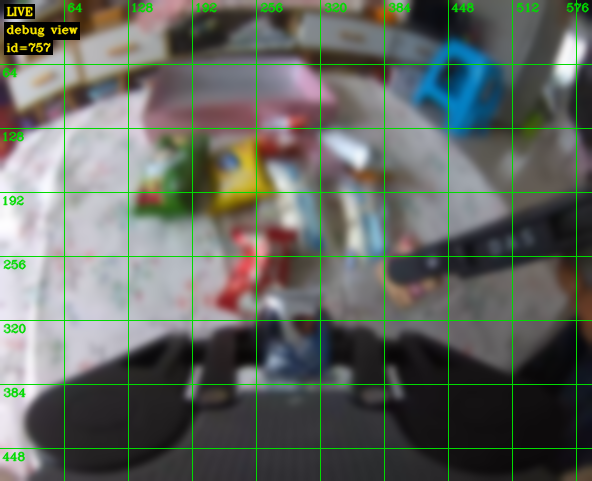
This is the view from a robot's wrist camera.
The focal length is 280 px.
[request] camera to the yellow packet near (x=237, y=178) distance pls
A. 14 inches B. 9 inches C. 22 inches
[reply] B
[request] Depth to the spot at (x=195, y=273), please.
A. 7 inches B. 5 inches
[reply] A
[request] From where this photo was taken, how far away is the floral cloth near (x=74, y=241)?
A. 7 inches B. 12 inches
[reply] A
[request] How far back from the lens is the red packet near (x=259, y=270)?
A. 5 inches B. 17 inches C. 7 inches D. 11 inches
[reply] C
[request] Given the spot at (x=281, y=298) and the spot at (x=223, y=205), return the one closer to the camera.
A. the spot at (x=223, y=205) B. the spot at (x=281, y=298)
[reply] B
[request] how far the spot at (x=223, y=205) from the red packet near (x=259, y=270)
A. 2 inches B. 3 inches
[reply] B
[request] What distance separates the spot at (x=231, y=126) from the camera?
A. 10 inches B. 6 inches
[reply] A
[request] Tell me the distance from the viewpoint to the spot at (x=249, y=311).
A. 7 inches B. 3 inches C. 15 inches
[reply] A
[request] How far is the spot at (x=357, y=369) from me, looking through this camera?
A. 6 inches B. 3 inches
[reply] B
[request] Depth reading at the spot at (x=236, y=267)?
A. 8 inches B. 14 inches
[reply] A
